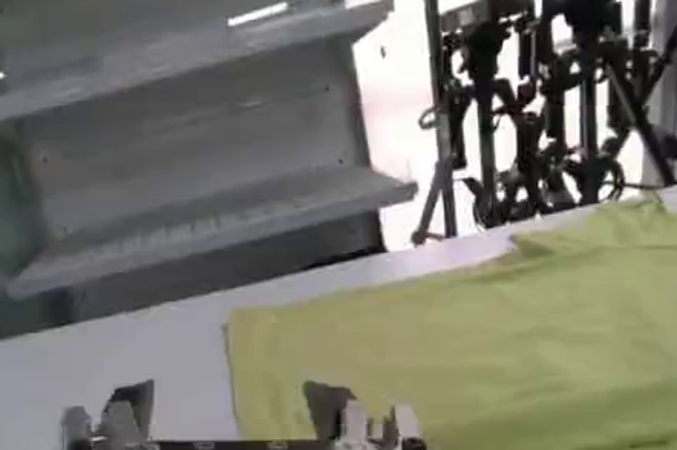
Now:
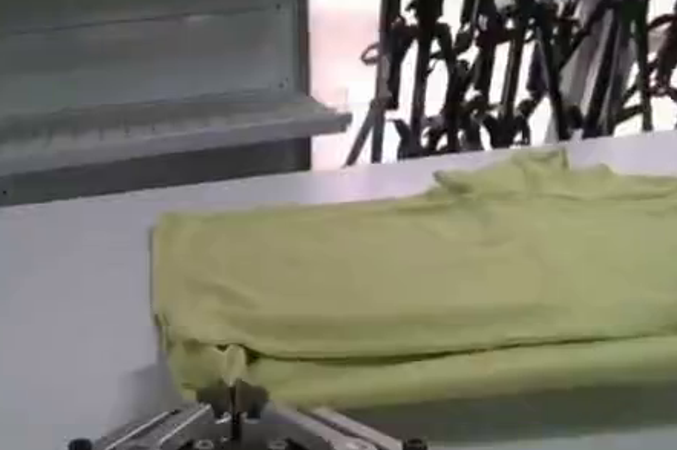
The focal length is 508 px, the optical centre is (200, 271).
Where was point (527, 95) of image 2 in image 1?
[611, 133]
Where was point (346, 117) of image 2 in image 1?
[411, 186]
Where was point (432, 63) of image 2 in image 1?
[496, 119]
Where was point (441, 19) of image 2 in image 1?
[498, 75]
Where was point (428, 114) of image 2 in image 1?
[500, 168]
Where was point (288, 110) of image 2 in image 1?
[349, 187]
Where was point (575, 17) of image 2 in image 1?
[649, 48]
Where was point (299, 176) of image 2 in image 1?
[371, 260]
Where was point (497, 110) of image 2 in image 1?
[578, 154]
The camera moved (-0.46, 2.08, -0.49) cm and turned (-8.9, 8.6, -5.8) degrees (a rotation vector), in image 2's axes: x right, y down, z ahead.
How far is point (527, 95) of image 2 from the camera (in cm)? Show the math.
Match in image 1: (611, 133)
Lens distortion: small
Corrected for the turn = (611, 133) rotated by (8.9, -8.6, 5.8) degrees = (527, 101)
Parallax in y = 101 − 95 = 6 px, too small to triangulate
Depth ≈ 138.8 cm
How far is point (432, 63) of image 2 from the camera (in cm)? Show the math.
Match in image 1: (496, 119)
Lens distortion: small
Corrected for the turn = (496, 119) rotated by (8.9, -8.6, 5.8) degrees = (431, 71)
Parallax in y = 71 − 63 = 8 px, too small to triangulate
Depth ≈ 116.0 cm
